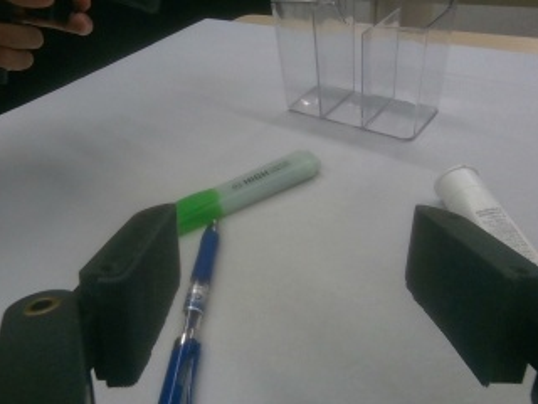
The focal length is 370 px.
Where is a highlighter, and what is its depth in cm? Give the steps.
Location: (212, 204)
Opposite edges: (240, 176), (251, 202)
Size in the image = √((251 - 240)² + (202 - 176)²) = 28 px
True size ≈ 2.1 cm
Depth = focal length · true size / size in the image = 370 · 2.1 / 28 = 27.8 cm
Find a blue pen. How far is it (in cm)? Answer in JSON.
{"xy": [180, 374], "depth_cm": 17.3}
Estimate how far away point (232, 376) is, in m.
0.177
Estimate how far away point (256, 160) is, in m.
0.305
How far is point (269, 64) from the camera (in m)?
0.450
